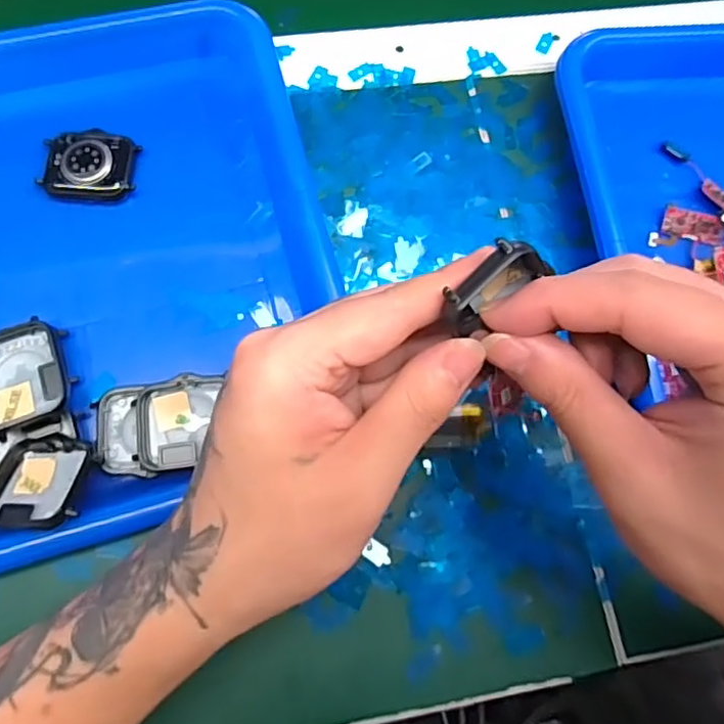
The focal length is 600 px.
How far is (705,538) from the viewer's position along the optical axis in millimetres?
176

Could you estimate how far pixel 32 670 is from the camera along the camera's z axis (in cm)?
19.9

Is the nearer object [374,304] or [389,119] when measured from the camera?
[374,304]

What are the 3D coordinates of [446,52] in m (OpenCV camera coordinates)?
(0.050, -0.185, 0.335)

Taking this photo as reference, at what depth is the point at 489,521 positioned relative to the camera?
11.86 inches

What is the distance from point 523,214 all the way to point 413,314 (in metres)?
0.168

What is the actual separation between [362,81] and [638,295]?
0.740 ft

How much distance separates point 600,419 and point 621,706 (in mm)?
336

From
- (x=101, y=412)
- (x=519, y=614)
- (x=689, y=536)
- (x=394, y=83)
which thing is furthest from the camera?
(x=394, y=83)

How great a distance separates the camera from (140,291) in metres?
0.292

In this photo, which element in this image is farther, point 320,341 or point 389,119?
point 389,119

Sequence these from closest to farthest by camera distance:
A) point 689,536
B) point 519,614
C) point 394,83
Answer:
point 689,536 < point 519,614 < point 394,83

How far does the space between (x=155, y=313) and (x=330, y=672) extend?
17.6 cm

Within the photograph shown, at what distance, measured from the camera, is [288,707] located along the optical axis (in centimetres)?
28.2

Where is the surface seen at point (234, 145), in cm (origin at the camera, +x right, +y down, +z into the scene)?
(-7.0, -11.8, 30.7)

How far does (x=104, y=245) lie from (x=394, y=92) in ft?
0.593

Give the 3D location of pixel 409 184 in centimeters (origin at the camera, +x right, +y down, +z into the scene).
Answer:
(2.5, -9.8, 31.9)

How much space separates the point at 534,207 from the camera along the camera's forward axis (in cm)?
32.7

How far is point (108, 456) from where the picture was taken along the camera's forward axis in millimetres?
270

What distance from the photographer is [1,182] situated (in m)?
0.285

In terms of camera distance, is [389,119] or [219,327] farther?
[389,119]

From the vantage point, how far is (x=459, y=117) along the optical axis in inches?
12.96

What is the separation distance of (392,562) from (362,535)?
10.7 cm
